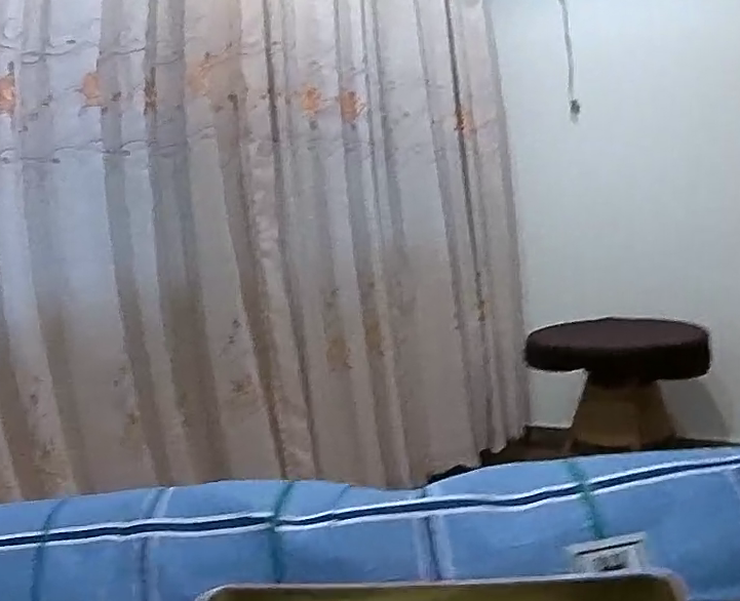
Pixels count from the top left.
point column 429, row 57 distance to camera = 209 centimeters
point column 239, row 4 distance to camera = 145 centimeters
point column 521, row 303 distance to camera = 249 centimeters
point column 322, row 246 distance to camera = 170 centimeters
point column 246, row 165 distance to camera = 147 centimeters
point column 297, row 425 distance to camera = 151 centimeters
